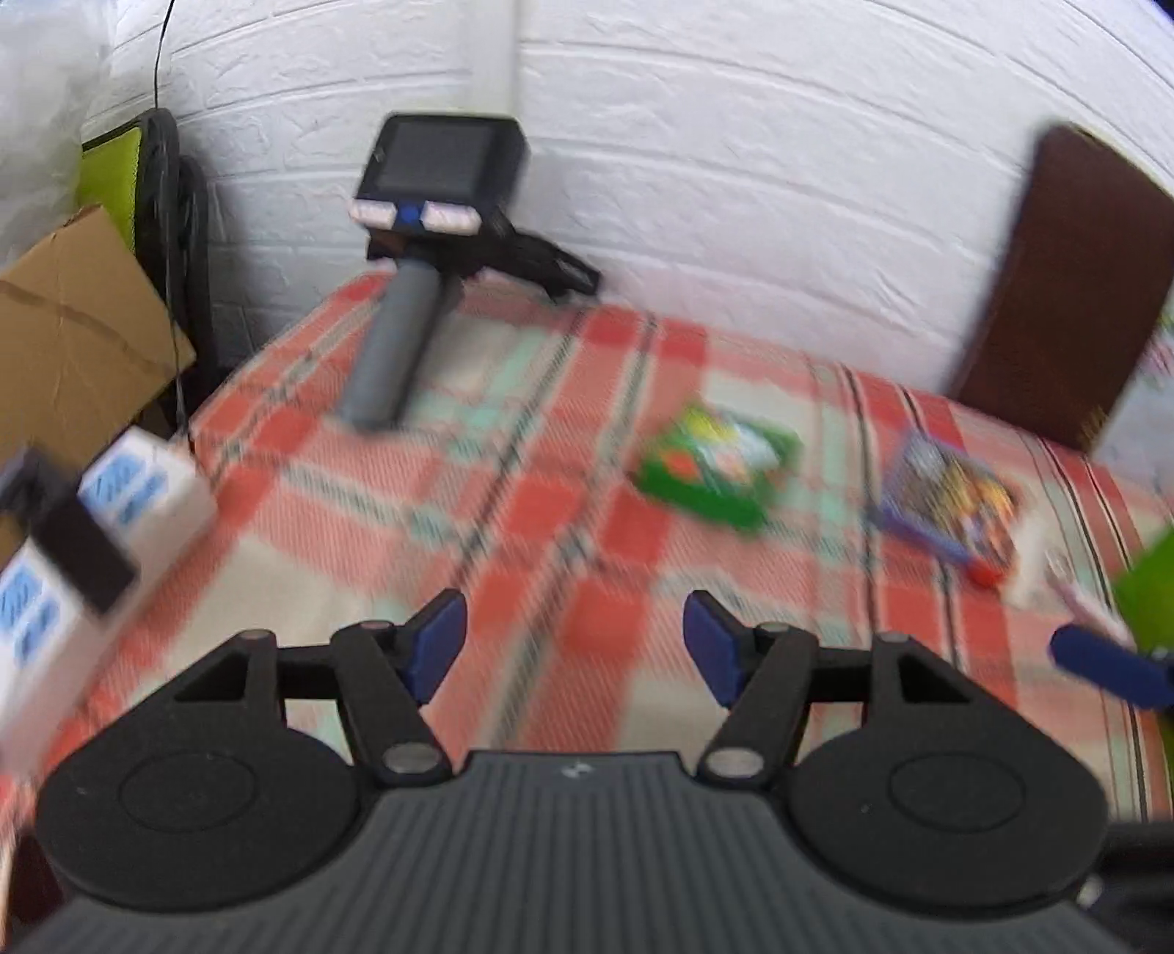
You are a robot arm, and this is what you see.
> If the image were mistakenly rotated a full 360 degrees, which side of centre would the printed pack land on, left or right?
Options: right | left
right
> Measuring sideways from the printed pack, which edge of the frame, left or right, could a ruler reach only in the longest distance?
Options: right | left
left
